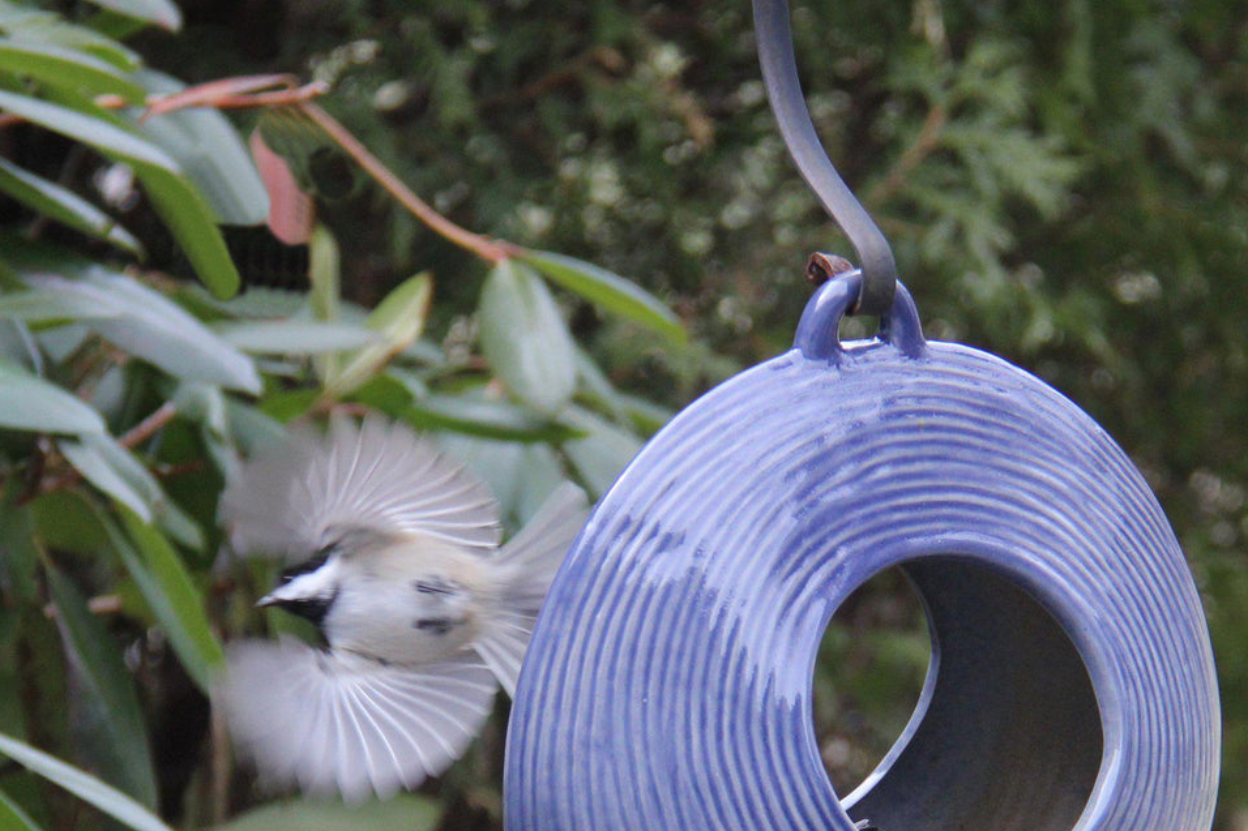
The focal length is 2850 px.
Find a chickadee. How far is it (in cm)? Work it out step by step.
Location: (379, 608)
Opposite edges: (329, 792), (423, 438)
Apparent size = √((423 − 329)² + (792 − 438)²) = 366 px
True size ≈ 10.5 cm
Distance = focal length × true size / apparent size = 2850 × 10.5 / 366 = 81.8 cm
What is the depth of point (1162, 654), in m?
0.758
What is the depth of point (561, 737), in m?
0.716
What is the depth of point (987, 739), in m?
0.836
